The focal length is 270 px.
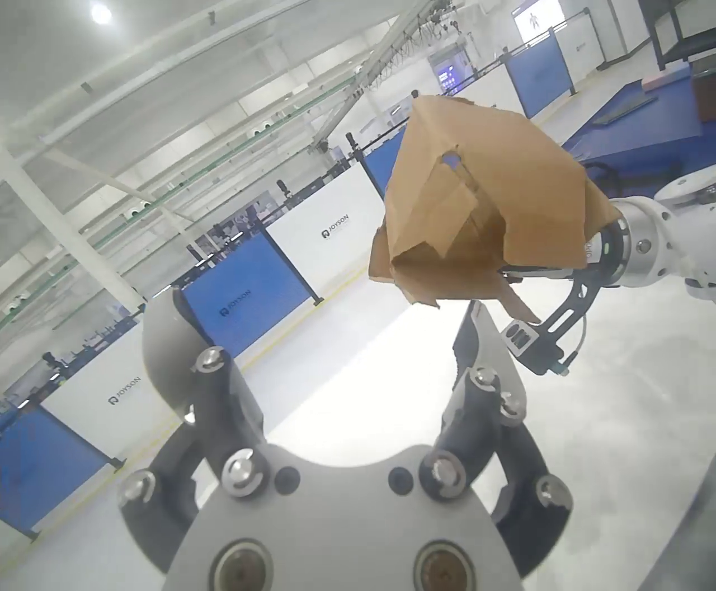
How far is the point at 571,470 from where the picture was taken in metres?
0.283

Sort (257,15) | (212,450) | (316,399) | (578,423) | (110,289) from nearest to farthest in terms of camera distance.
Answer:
(212,450) → (578,423) → (316,399) → (110,289) → (257,15)

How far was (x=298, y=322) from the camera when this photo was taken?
3.561 meters

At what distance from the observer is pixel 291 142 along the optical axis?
5596 mm

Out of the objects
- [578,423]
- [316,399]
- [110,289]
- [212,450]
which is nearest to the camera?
[212,450]

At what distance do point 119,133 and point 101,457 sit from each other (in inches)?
185.82

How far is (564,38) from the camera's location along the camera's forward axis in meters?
3.550

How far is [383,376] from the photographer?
60.4 centimetres

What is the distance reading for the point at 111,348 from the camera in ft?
9.358

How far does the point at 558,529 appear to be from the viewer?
0.189ft

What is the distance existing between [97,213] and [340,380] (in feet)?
19.736

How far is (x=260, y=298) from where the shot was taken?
3.390 metres

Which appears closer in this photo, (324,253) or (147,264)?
(324,253)

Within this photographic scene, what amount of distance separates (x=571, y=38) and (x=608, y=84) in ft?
3.133

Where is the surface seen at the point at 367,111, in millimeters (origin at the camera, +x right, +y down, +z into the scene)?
(420, -3922, 5607)

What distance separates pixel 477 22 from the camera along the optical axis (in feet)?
15.922

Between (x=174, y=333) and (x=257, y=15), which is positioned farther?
(x=257, y=15)

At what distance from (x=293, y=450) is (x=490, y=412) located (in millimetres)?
614

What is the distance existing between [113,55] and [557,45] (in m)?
6.184

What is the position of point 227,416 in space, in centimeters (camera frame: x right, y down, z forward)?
(-3.2, 3.3, 7.1)

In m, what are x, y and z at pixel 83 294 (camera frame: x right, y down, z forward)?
(-4.342, -0.010, 4.161)

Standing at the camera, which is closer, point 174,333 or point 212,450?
point 212,450

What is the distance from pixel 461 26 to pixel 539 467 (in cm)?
771.5
